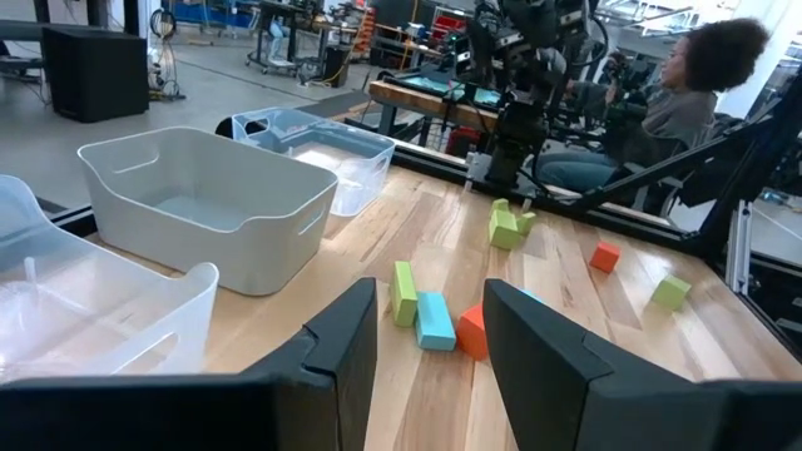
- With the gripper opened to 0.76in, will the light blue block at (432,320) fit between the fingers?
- No.
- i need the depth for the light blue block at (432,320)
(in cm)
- 34.9cm.
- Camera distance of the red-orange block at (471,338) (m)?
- 0.337m.
